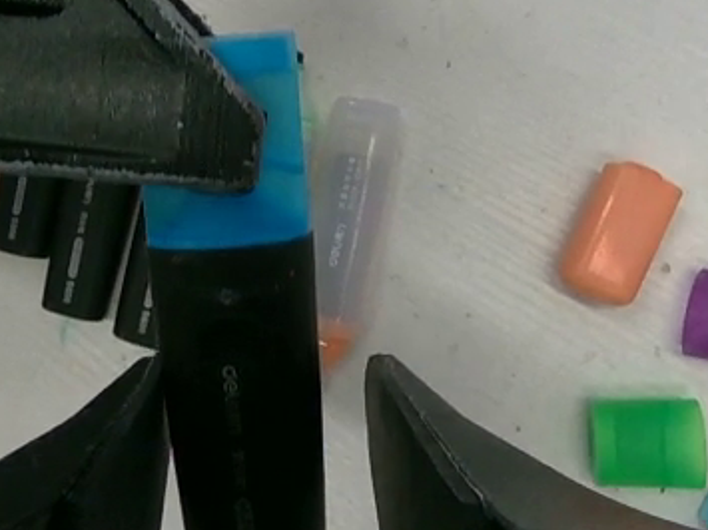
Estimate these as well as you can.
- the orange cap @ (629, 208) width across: 24 millimetres
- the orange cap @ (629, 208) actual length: 42 millimetres
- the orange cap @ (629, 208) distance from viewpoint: 231 millimetres
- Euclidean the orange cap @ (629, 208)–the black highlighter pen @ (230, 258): 157 millimetres
